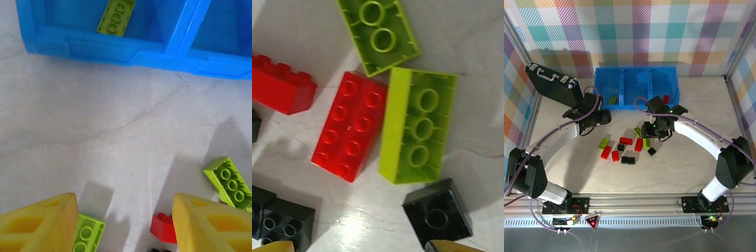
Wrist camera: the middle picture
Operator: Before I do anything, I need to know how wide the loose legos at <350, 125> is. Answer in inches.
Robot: about 1.3 inches
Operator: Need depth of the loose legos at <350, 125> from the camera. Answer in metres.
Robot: about 0.197 metres
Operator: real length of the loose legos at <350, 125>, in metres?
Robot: about 0.063 metres
